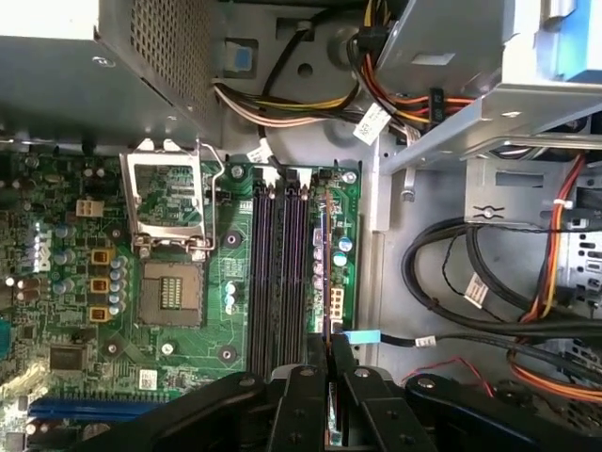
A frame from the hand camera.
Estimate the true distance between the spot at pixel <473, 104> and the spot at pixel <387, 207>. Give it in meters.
The real-world distance between the spot at pixel <473, 104> and the spot at pixel <387, 207> is approximately 0.136 m.
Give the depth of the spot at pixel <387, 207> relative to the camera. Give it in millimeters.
From the lens, the spot at pixel <387, 207> is about 245 mm away.
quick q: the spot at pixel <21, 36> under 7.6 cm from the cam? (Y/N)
N
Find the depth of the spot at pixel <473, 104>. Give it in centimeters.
The spot at pixel <473, 104> is at a depth of 11.1 cm.
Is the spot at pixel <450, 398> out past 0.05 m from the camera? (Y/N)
Y
